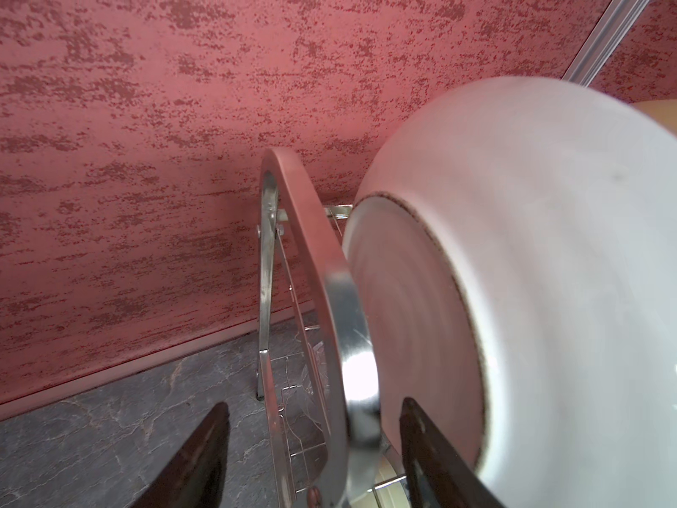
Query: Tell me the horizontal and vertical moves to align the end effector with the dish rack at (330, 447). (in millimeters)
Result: Right 7 millimeters, down 15 millimeters.
